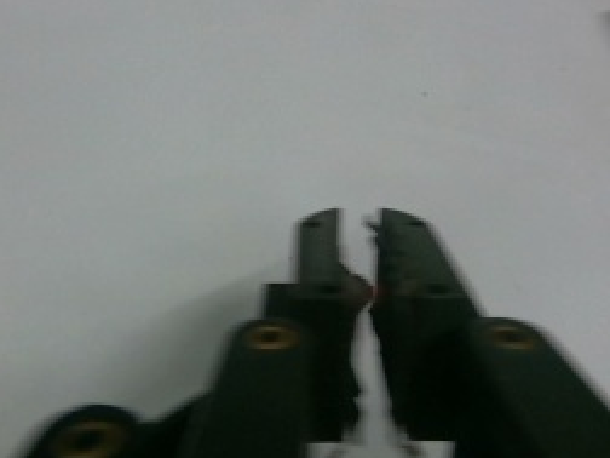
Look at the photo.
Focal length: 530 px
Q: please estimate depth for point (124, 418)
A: 0.062 m
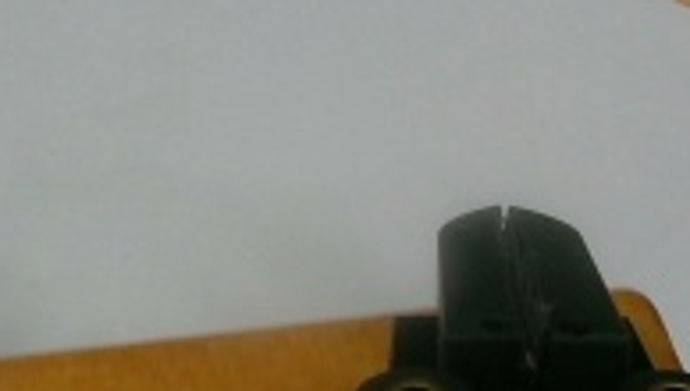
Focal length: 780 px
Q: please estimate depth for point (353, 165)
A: 0.301 m
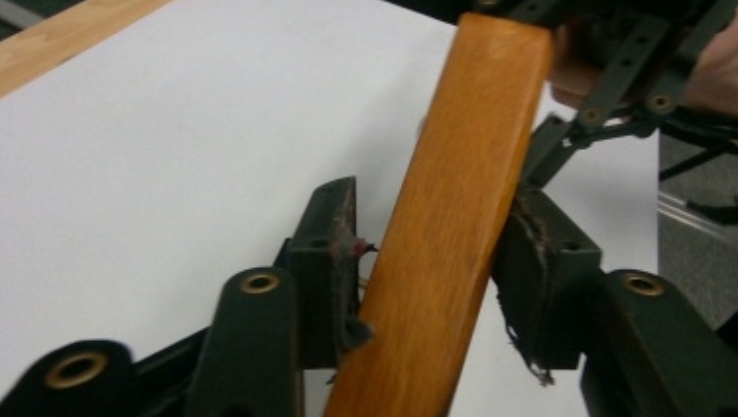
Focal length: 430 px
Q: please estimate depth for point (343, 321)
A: 0.080 m
